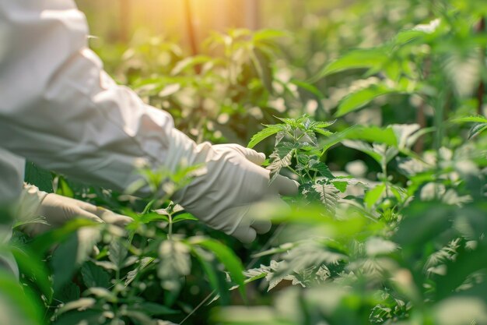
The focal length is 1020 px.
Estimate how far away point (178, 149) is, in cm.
142.5
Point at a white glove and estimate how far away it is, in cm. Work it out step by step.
Position in the image: (226, 185)
Endpoints: (169, 148), (270, 221)
Apparent span = √((270 - 169)² + (221 - 148)²) = 125 px
True span ≈ 18.0 cm
Depth = focal length · true span / apparent span = 1020 · 18.0 / 125 = 146.9 cm
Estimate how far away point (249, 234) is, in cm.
153.4
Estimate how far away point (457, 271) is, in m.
1.12
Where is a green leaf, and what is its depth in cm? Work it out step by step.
Position in the image: (356, 61)
Endpoints: (312, 79), (387, 51)
Apparent span = √((387 - 312)² + (79 - 51)²) = 80 px
True span ≈ 10.7 cm
Depth = focal length · true span / apparent span = 1020 · 10.7 / 80 = 136.4 cm
